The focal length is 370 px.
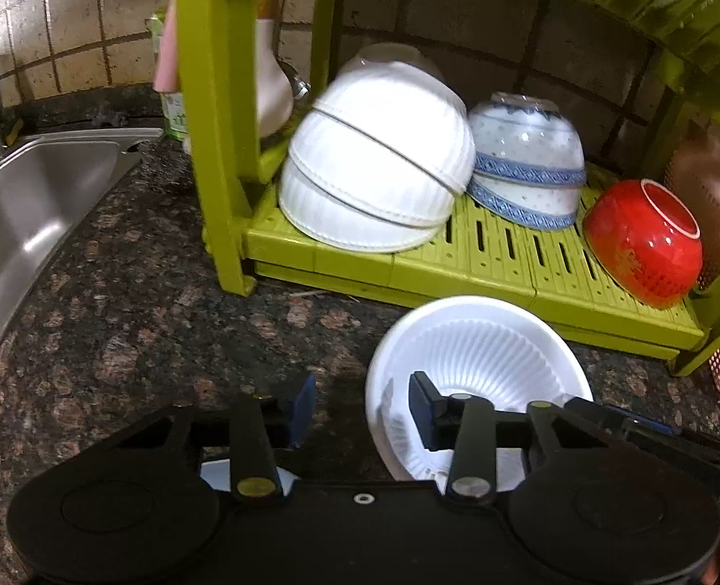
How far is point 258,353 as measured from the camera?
0.235 m

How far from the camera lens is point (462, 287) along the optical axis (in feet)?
0.747

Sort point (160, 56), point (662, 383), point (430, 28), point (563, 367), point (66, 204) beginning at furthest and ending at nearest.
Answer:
point (66, 204) > point (430, 28) > point (662, 383) > point (563, 367) > point (160, 56)

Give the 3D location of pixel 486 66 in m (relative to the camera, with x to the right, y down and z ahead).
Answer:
(0.149, -0.268, 0.355)

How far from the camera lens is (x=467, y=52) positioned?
13.68 inches

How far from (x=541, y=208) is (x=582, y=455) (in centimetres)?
23.8

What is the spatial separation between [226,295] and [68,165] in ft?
1.606

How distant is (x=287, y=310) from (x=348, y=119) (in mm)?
138

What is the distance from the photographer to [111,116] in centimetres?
41.7

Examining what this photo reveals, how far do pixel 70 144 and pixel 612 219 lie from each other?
71.9cm

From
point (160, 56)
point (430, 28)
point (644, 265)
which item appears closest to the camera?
point (160, 56)

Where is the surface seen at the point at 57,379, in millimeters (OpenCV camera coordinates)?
(-223, 64, 195)

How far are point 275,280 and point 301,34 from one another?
12.43 inches

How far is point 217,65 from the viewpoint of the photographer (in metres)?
0.134

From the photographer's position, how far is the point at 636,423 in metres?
0.112

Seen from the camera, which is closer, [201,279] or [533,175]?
[533,175]

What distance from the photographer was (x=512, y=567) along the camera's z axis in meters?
0.039

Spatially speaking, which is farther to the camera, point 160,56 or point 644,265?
point 644,265

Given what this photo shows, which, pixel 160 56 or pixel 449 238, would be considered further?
pixel 449 238

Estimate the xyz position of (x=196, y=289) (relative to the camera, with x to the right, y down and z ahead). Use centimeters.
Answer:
(-12.6, -0.3, 26.2)

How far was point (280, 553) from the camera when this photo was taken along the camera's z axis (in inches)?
1.76

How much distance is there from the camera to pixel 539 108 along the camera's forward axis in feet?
0.774

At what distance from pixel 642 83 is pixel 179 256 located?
0.565 meters
